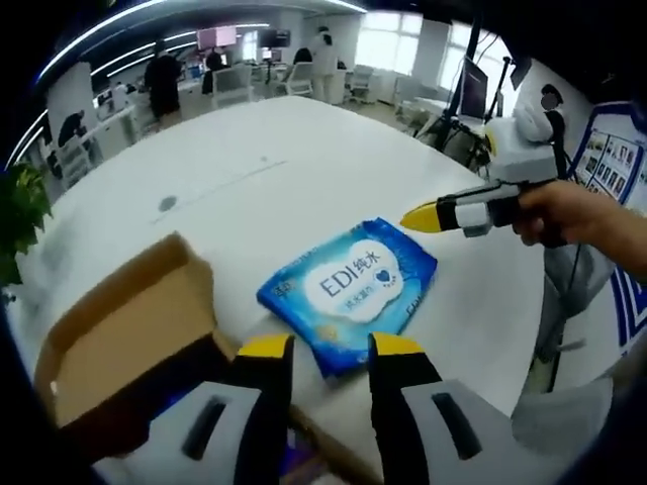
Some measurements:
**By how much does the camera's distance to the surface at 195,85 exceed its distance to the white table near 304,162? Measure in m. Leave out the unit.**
1.25

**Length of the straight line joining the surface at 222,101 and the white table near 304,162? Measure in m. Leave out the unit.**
2.24

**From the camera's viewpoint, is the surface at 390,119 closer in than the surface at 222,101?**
nope

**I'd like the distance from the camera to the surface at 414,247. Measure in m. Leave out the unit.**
0.24

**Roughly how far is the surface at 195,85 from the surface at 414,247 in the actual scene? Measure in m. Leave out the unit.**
2.93

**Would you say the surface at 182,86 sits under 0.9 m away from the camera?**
nope

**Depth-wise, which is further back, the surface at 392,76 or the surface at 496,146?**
surface at 392,76

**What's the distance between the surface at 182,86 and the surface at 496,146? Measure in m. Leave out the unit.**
3.22

